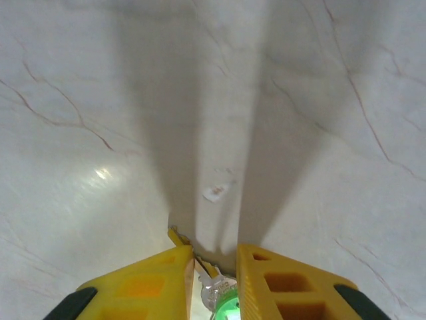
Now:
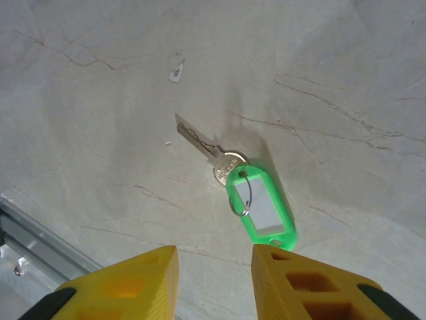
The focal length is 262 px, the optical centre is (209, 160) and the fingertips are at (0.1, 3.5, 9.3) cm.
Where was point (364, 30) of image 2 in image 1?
out of view
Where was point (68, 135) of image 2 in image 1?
out of view
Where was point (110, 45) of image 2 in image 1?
[119, 116]
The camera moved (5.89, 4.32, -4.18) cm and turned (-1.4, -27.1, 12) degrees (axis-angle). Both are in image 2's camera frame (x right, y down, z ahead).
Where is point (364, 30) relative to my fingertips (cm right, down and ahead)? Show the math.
In image 1: out of view, so can't triangulate
Depth ≈ 8.4 cm
Right of the camera = (x - centre x) · depth / focal length = (364 - 209) · 8.4 / 262 = 5.0 cm
Down from the camera = (y - centre y) · depth / focal length = (30 - 160) · 8.4 / 262 = -4.2 cm
From the fingertips = (right, down, depth) - fingertips = (5.0, -4.2, 8.4) - (0.1, 3.5, 9.3) = (4.9, -7.7, -0.9) cm
Between the fingers? no
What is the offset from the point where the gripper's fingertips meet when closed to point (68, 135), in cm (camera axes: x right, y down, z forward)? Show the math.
In image 1: out of view, so can't triangulate
Depth ≈ 16.6 cm
Right of the camera = (x - centre x) · depth / focal length = (68 - 209) · 16.6 / 262 = -8.9 cm
Down from the camera = (y - centre y) · depth / focal length = (135 - 160) · 16.6 / 262 = -1.6 cm
From the fingertips = (right, down, depth) - fingertips = (-8.9, -1.6, 16.6) - (0.1, 3.5, 9.3) = (-9.0, -5.1, 7.3) cm
Between the fingers? no
